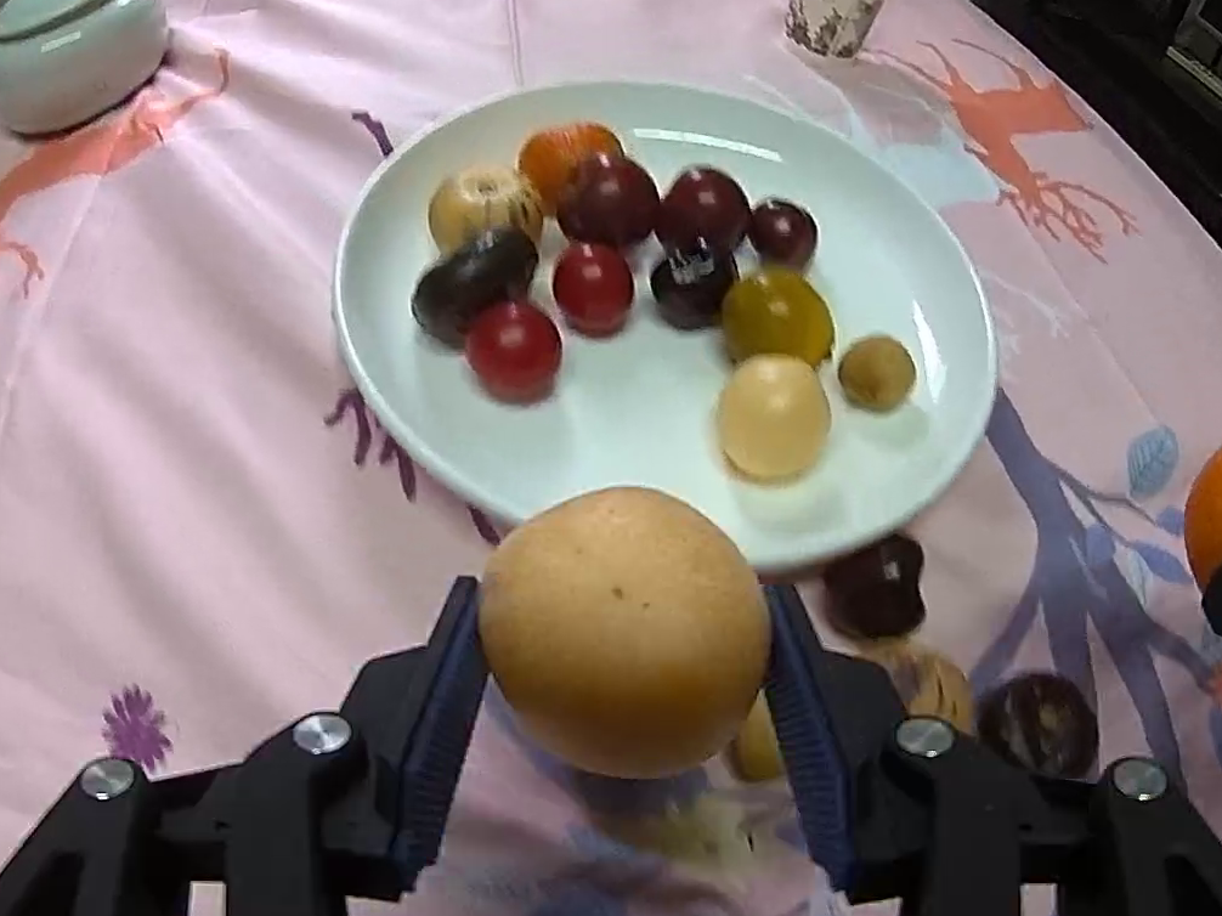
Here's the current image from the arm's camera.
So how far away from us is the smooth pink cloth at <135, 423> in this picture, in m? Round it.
around 0.24 meters
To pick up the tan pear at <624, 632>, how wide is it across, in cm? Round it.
around 4 centimeters
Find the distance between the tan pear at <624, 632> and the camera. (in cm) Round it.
around 10 centimeters
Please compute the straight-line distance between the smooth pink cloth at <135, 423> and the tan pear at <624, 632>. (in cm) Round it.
around 23 centimeters
